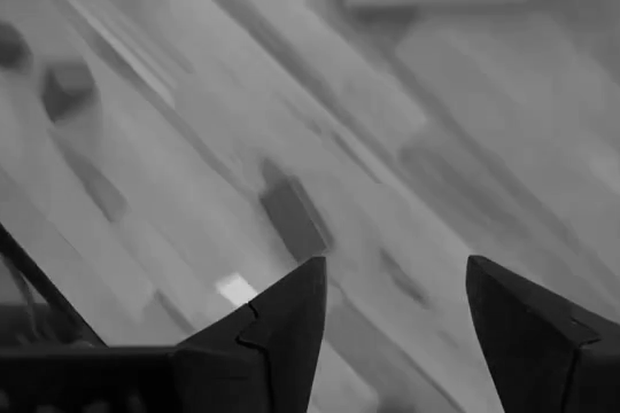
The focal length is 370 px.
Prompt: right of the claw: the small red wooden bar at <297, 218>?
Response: no

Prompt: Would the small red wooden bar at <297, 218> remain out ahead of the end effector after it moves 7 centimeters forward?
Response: yes

